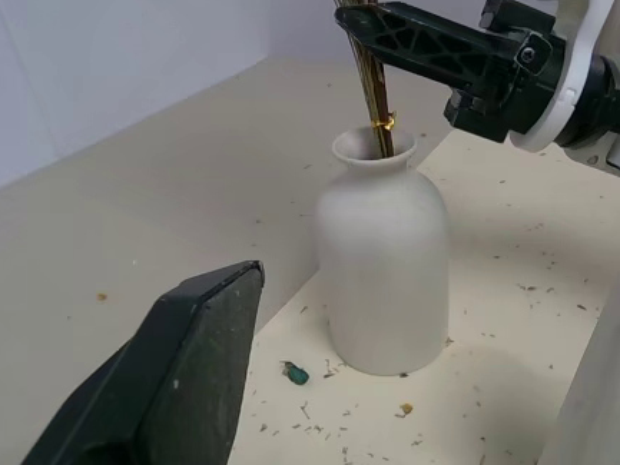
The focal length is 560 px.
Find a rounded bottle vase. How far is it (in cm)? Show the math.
Location: (381, 268)
Endpoints: (318, 250), (448, 250)
Size in the image = 448 − 318 = 130 px
Real size ≈ 7.4 cm
Depth = focal length × real size ÷ size in the image = 560 × 7.4 ÷ 130 = 31.9 cm
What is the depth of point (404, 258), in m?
0.301
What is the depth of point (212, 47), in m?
0.845
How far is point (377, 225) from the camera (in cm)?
29.1
